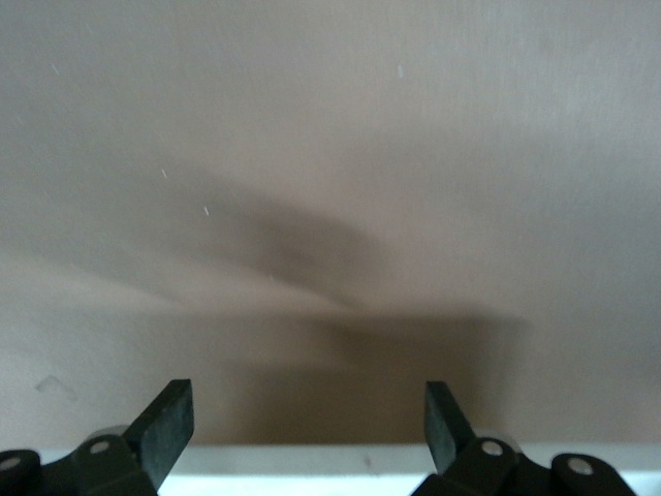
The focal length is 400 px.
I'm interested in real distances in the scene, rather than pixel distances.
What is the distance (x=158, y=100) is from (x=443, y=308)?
0.172 metres

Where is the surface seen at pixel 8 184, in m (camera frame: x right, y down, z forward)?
(-0.159, -0.033, 0.194)

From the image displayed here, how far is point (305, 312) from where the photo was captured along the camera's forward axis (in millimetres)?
221

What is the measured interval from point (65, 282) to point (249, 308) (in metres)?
0.103

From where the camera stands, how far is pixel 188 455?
0.700 ft

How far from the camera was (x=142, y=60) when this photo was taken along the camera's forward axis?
0.165m

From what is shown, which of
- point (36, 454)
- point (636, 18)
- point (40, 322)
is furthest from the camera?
point (40, 322)

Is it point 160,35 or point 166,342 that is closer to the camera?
point 160,35

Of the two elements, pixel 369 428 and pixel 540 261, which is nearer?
pixel 540 261

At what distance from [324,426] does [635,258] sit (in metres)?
0.204

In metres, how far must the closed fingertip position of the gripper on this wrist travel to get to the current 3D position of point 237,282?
0.080

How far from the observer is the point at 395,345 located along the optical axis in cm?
23.0

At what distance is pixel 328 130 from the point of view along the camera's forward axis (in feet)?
0.575

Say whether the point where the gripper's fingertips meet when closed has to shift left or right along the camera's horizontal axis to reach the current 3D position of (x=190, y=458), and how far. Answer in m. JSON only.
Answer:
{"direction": "left", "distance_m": 0.066}

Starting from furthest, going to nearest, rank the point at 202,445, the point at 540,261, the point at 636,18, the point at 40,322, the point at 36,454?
the point at 202,445 > the point at 40,322 > the point at 540,261 > the point at 636,18 > the point at 36,454

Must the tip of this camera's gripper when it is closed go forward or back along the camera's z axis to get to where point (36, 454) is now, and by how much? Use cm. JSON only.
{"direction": "back", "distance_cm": 5.7}

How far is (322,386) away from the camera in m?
0.248

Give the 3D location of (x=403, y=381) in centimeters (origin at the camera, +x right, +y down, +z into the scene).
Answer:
(4.2, 7.8, 24.2)

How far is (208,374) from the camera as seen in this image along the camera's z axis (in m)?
0.247

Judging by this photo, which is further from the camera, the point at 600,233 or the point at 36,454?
the point at 600,233

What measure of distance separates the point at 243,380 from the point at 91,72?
181mm

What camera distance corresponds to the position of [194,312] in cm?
22.5

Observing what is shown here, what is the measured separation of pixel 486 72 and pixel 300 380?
19.3 cm

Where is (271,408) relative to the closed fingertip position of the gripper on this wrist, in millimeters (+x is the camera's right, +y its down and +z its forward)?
(-30, 39, 94)

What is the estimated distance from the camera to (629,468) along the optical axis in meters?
0.219

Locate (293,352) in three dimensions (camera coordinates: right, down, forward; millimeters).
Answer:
(-24, 59, 236)

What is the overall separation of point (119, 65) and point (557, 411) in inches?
11.91
